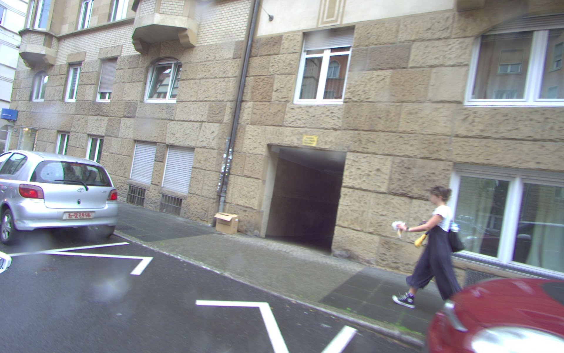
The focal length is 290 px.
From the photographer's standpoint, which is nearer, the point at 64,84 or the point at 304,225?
the point at 304,225

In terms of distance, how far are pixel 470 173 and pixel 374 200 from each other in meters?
1.80

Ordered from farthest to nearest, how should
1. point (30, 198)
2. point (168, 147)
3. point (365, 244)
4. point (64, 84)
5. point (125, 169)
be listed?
point (64, 84)
point (125, 169)
point (168, 147)
point (365, 244)
point (30, 198)

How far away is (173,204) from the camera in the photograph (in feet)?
31.1

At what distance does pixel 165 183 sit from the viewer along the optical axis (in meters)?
9.70

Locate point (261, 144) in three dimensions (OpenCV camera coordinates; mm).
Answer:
(-564, -1014, 7681)

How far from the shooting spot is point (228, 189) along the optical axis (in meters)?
8.14

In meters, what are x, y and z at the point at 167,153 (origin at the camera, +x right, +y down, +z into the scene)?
(-3.92, -0.99, 9.79)

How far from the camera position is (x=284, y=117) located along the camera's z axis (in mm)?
7398

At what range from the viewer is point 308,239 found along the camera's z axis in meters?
11.1

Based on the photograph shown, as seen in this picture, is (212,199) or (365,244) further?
(212,199)

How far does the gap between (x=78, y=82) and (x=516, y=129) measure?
53.6 feet

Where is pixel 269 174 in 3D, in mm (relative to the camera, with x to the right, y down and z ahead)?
(-381, -259, 7920)

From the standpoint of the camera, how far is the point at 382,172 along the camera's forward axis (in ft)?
19.9

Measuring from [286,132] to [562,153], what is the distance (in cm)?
522

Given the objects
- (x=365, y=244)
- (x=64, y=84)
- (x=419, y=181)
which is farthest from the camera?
(x=64, y=84)

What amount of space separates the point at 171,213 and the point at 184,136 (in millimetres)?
2427

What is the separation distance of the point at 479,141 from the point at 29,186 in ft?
24.9

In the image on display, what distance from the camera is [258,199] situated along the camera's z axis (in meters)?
7.62

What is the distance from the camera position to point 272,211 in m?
9.40

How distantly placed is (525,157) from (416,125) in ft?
5.97

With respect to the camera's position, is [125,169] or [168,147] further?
[125,169]

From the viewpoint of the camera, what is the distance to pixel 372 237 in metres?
6.06
